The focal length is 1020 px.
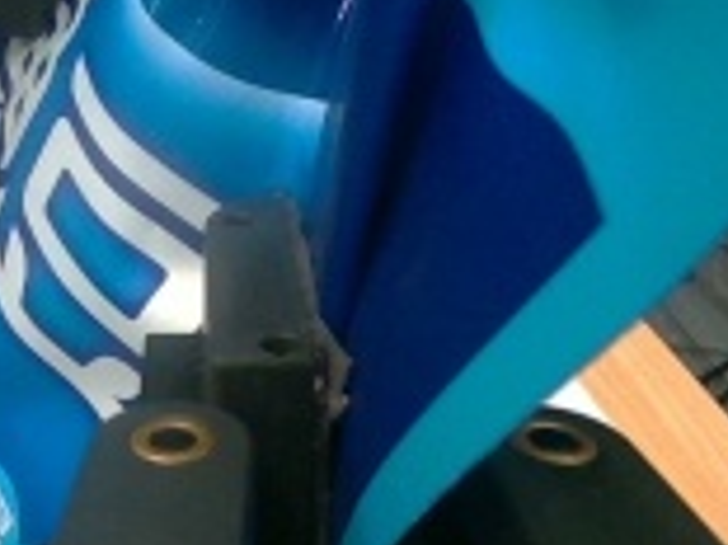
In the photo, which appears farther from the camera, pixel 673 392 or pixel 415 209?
pixel 673 392

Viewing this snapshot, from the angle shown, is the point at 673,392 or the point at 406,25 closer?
the point at 406,25

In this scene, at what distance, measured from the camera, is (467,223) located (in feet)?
0.211

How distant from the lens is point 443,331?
0.220 ft

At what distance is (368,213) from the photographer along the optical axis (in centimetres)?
7.8

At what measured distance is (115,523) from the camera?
6.2 cm

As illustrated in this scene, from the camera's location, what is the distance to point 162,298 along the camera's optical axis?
0.111 meters

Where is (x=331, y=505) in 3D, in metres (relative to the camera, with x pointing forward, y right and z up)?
(0.082, -0.003, -0.018)

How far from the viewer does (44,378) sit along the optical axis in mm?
131

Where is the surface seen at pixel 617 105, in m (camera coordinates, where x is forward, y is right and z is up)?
(0.053, 0.012, 0.008)

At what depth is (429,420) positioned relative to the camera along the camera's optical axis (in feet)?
0.224

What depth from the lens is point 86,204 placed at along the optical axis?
0.120 m

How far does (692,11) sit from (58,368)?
99mm

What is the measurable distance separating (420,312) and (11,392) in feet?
0.292

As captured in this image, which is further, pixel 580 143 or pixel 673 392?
pixel 673 392

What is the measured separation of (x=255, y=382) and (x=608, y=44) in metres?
0.036

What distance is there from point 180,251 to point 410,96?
4.5 cm

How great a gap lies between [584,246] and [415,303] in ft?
0.055

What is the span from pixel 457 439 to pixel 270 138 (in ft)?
0.153

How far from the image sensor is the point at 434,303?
6.8cm

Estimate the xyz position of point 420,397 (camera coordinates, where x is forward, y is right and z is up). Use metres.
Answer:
(0.069, 0.003, -0.008)
